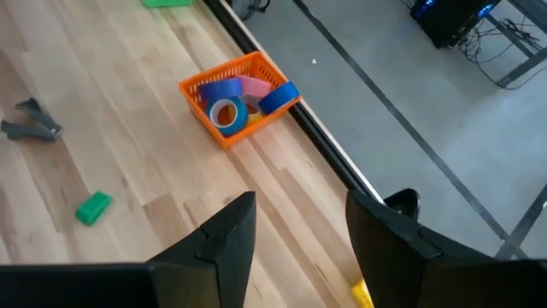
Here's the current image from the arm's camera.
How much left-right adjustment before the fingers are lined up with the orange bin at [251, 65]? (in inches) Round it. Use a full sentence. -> Seen from the wrist camera, the orange bin at [251, 65] is offset from the fingertips by 2 in to the left.
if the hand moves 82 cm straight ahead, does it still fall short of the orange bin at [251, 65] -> No.
